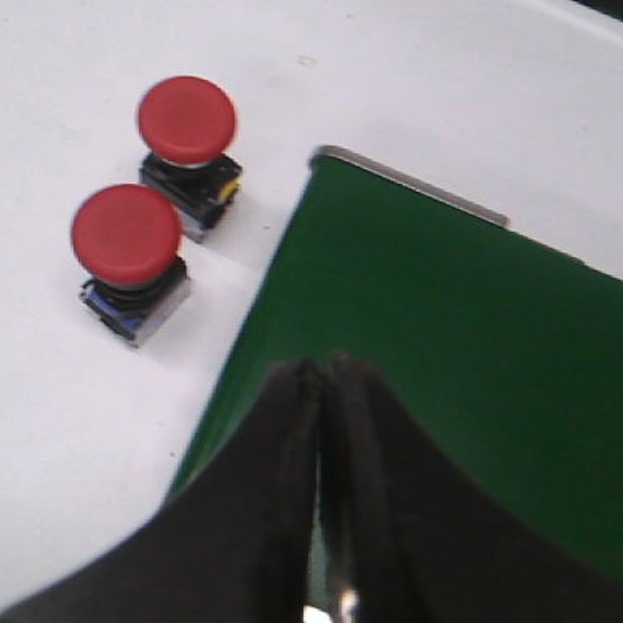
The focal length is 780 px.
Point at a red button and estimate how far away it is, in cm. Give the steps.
Location: (126, 229)
Edge pixels: (89, 271), (164, 197)
Span in the image = √((164 − 89)² + (271 − 197)²) = 105 px
Physical span ≈ 3.7 cm
Depth = focal length × physical span / span in the image = 780 × 3.7 / 105 = 27.5 cm
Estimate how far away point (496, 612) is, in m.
0.06
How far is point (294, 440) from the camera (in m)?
0.09
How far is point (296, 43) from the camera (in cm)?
41.5
